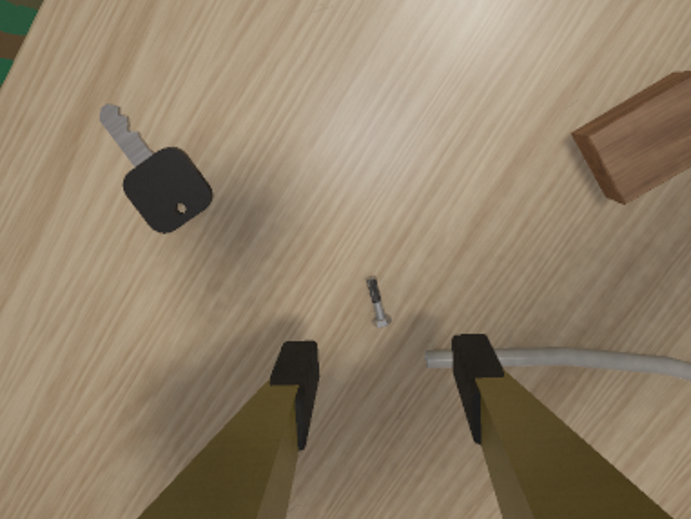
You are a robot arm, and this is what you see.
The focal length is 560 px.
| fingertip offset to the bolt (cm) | 0.2 to the left, then 0.1 up, then 4.2 forward |
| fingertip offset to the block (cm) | 8.6 to the right, then 6.2 up, then 3.0 forward |
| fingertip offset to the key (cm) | 7.9 to the left, then 4.7 up, then 4.2 forward |
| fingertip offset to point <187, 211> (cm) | 6.9 to the left, then 3.5 up, then 4.2 forward |
